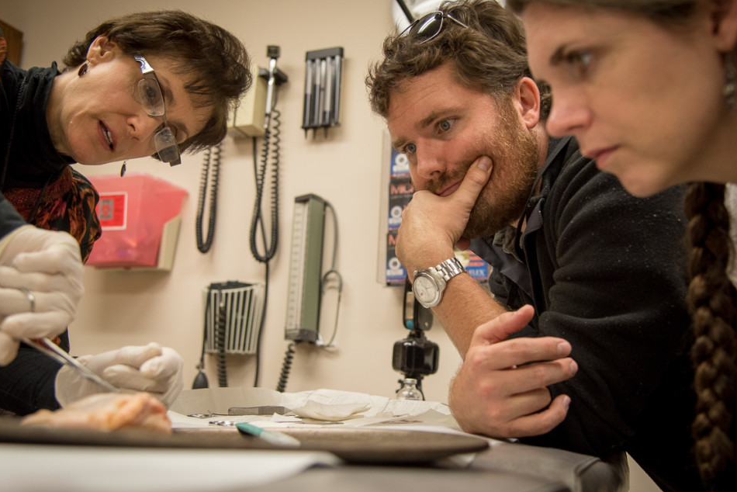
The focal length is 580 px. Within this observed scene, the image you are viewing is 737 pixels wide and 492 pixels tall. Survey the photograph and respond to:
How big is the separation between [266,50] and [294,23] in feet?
0.62

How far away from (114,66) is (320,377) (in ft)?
4.70

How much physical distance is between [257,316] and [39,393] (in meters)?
1.42

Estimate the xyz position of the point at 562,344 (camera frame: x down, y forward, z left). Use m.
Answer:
(0.13, 0.78, -0.26)

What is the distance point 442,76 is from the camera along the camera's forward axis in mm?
1372

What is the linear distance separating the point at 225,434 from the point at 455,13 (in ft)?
4.00

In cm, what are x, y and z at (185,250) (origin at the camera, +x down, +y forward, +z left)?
(2, 259, 82)

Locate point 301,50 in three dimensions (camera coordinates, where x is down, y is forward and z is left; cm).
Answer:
(-89, 262, 31)

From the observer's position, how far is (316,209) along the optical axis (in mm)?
2366

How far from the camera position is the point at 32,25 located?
3056 millimetres

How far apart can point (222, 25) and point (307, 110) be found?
694 mm

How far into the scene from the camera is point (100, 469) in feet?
1.28

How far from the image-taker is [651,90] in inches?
23.8

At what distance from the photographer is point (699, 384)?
27.9 inches

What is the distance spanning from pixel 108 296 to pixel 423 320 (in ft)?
5.25

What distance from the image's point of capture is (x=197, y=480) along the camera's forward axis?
397 mm

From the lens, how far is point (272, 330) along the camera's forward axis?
239 centimetres

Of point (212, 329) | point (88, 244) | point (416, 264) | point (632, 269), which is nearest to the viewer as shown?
point (632, 269)

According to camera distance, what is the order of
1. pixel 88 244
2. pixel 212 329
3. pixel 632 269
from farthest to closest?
pixel 212 329 → pixel 88 244 → pixel 632 269

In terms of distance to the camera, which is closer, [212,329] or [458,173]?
[458,173]

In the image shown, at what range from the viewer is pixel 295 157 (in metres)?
2.54

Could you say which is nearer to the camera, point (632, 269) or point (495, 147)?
point (632, 269)

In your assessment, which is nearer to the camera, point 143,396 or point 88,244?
point 143,396
